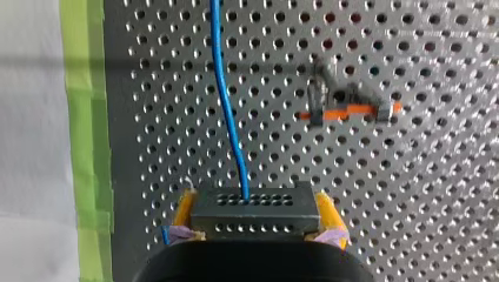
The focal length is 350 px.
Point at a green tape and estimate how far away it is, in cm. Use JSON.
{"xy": [88, 118], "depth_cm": 34.7}
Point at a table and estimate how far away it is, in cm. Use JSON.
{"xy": [412, 206], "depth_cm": 33.0}
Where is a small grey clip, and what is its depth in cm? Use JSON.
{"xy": [315, 105], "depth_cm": 15.5}
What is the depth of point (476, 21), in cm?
27.4
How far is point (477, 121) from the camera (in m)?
0.298
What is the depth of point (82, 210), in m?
0.384
